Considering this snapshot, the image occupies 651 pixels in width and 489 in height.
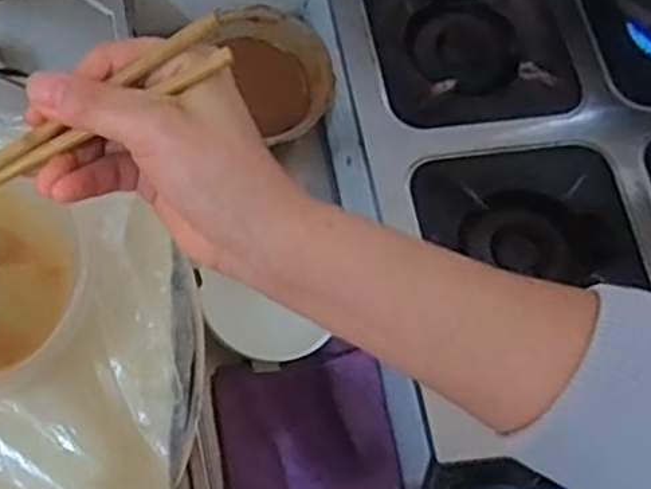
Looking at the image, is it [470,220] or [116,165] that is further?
[470,220]

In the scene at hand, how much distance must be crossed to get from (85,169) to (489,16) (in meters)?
0.633

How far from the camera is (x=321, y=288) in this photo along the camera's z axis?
0.328 m

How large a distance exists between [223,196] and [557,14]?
634 mm

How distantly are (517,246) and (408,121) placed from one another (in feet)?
0.495

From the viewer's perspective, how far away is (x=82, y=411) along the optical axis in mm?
472

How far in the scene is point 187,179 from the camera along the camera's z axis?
1.011 feet

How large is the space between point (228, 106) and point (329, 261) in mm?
75

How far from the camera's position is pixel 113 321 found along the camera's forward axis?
1.569ft

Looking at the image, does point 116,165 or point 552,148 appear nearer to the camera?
point 116,165

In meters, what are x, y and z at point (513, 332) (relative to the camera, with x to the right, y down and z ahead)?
(0.067, 0.034, 0.330)

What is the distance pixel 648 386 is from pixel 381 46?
0.507 meters

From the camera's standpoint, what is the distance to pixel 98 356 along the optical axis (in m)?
0.476

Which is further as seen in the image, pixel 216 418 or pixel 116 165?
pixel 216 418

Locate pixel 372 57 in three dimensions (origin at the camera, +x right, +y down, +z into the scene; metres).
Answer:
(0.038, -0.180, 0.788)

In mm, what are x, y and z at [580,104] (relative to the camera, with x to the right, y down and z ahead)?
(223, -131, 815)

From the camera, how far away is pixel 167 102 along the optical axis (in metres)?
0.310

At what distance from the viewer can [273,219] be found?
31.7 cm

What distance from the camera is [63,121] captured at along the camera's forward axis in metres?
0.309

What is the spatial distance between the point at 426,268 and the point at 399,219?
0.419 m

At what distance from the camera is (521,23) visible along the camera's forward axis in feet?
2.759
